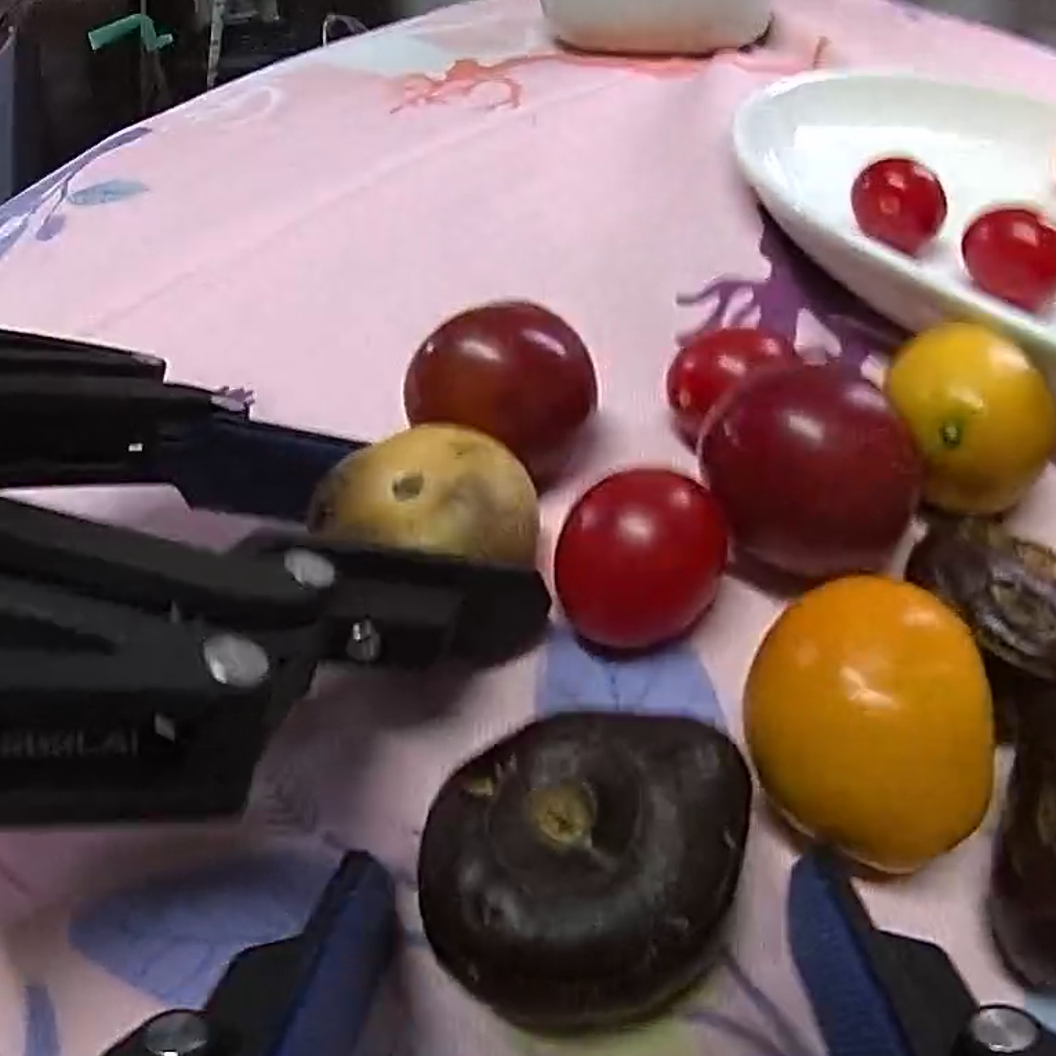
Operator: What is the distance between the camera and the dark purple fruit?
A: 228 mm B: 106 mm
Robot: B
Operator: Would the dark purple fruit go between two walls 90 mm apart?
A: Yes B: No
Robot: A
